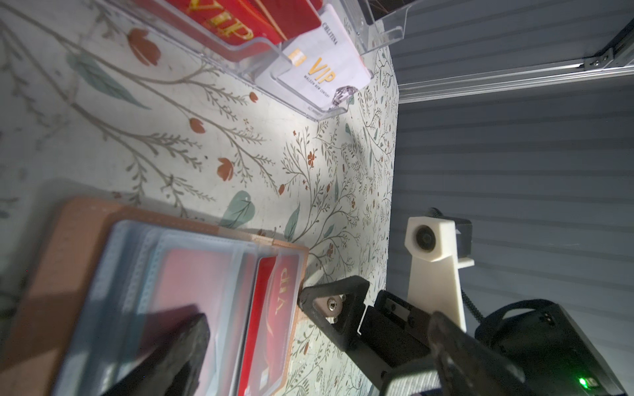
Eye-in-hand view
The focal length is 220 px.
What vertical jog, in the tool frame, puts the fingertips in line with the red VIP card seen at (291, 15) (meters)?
0.109 up
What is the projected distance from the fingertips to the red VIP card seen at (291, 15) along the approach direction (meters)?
0.050
